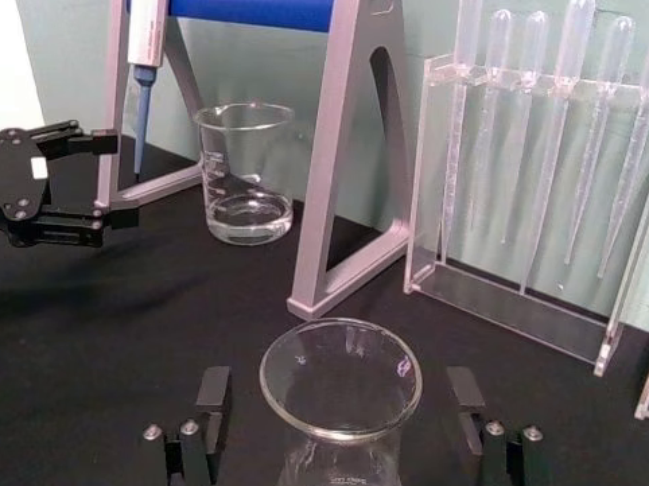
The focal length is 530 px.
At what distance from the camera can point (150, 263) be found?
18.64 inches

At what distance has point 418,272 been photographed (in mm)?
442

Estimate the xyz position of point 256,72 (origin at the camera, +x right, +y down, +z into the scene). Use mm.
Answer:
(-74, -188, 570)

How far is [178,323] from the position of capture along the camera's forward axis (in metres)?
0.400

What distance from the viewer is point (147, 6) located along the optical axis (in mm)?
436

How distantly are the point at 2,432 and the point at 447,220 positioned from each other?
1.084ft

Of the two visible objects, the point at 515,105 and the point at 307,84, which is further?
the point at 307,84

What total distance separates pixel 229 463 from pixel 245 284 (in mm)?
172

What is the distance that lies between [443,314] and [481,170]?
4.65 inches

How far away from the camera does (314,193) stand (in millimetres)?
380

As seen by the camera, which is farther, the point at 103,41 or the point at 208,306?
the point at 103,41

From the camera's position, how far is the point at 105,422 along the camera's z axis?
12.57 inches

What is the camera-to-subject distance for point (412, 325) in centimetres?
40.0

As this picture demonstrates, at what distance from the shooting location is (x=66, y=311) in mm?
413

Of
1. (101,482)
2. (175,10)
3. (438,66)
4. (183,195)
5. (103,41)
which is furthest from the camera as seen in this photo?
(103,41)

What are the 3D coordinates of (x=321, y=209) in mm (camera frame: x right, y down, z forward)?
(-2, -24, 379)

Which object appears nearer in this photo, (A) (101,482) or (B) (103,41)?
(A) (101,482)

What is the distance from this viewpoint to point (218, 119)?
50.8cm

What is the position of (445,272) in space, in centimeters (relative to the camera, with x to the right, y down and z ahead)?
(10.1, 2.4, 44.7)

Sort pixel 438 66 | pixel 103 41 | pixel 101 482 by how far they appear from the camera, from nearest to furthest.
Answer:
pixel 101 482
pixel 438 66
pixel 103 41

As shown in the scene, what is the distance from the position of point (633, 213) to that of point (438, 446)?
210 millimetres

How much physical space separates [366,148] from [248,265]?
0.158 meters

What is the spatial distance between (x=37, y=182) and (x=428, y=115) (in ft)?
0.864
